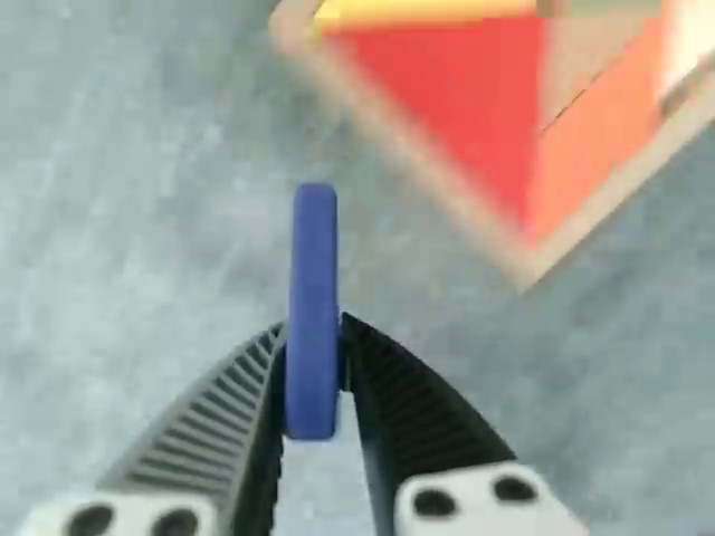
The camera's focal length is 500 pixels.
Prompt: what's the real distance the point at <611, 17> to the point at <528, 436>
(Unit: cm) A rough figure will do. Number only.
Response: 15

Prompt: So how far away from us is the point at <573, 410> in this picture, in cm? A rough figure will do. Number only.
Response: 19

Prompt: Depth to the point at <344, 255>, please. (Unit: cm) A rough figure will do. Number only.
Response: 18

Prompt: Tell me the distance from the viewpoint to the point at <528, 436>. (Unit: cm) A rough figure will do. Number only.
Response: 20

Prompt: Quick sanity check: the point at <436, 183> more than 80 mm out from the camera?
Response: Yep

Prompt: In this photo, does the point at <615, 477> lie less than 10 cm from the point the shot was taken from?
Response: Nope

